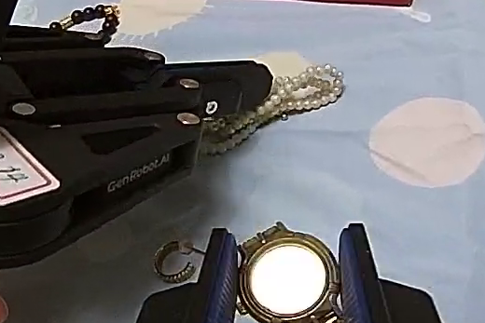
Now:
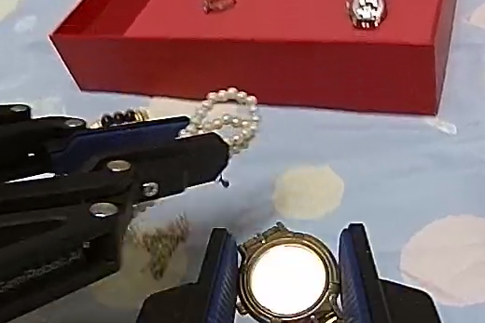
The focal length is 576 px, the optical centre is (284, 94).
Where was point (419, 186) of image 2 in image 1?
[391, 70]
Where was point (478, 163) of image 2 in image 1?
[452, 49]
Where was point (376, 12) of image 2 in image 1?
out of view
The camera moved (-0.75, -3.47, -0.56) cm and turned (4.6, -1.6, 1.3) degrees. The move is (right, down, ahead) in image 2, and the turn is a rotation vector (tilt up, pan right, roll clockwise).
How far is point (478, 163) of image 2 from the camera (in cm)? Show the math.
In image 1: (452, 49)
Lens distortion: too large to triangulate
Depth ≈ 26.2 cm
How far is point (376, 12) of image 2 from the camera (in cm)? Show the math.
In image 1: out of view, so can't triangulate
Depth ≈ 35.6 cm
